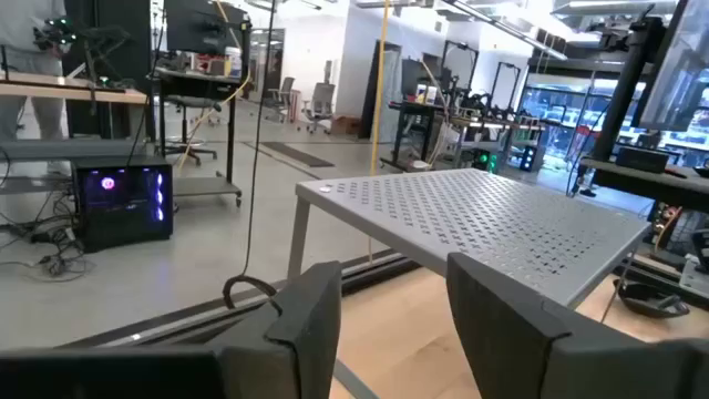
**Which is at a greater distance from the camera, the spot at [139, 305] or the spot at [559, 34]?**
The spot at [559, 34].

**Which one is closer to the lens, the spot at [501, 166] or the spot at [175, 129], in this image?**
The spot at [175, 129].

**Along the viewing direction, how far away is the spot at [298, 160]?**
4.66m.

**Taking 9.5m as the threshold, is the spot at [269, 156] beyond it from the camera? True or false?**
False.

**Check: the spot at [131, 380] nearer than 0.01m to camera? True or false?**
False.

